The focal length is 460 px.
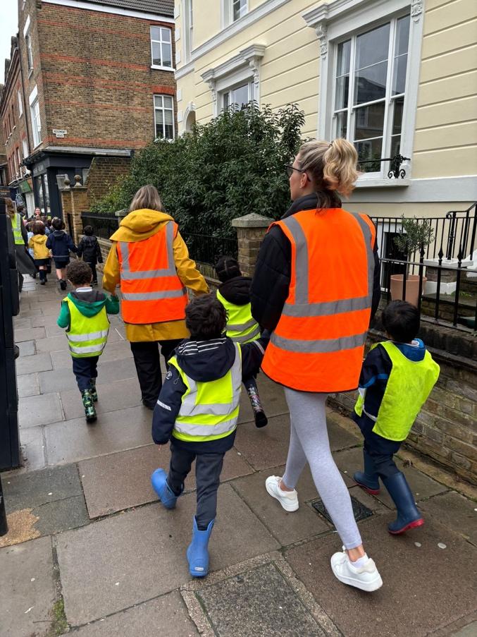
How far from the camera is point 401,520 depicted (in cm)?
254

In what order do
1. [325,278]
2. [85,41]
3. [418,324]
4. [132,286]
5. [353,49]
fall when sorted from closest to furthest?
[325,278] < [418,324] < [132,286] < [353,49] < [85,41]

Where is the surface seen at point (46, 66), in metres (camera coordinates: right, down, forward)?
(-8.84, -11.56, 21.36)

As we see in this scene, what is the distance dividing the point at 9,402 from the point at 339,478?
7.61ft

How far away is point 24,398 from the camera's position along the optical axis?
15.7 ft

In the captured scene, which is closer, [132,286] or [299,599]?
[299,599]

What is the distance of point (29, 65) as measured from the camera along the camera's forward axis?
2389 centimetres

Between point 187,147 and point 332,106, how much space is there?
2.55 m

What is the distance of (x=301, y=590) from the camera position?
223 cm

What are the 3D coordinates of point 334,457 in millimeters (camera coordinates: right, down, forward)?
(708, 1025, 3434)

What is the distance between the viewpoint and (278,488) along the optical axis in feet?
9.45

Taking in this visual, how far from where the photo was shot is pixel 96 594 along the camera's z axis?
224cm

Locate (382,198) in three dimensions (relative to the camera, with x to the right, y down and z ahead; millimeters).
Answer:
(2109, -1757, 6820)

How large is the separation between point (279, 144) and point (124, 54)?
2080 cm

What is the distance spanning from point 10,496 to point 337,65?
7.66 m

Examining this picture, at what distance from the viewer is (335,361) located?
7.20 ft

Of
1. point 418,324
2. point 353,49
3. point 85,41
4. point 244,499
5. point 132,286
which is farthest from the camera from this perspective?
point 85,41

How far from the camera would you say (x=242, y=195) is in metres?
6.03

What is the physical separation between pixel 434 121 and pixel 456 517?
508 cm

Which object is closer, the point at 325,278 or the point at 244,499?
the point at 325,278

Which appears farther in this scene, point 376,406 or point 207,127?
point 207,127

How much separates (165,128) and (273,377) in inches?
988

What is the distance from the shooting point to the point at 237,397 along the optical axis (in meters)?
2.45
